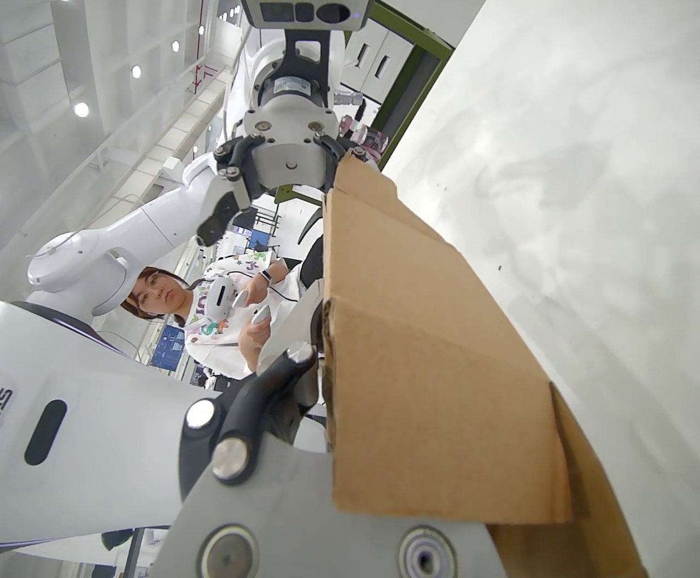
### Less than 200 cm between the lens and the point at (x=369, y=36)?
yes

### Estimate depth: the point at (x=257, y=227). Measure in cm.
441.8 cm

### The point at (x=115, y=146) is how far from the camera (cm)?
396.9 cm

### I'd like the distance from the camera to the point at (x=249, y=68). Measure in cm.
23.4 cm

### Tell me which of the point at (x=445, y=93) and the point at (x=252, y=19) is more distant from the lens.
the point at (x=445, y=93)

### From the camera, how far is the point at (x=472, y=391) (cm)?
7.3 cm

